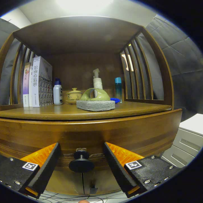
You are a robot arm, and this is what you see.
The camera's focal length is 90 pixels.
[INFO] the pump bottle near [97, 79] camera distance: 45 cm.
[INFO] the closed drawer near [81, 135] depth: 14 cm.
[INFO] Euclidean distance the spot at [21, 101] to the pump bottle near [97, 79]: 38 cm.
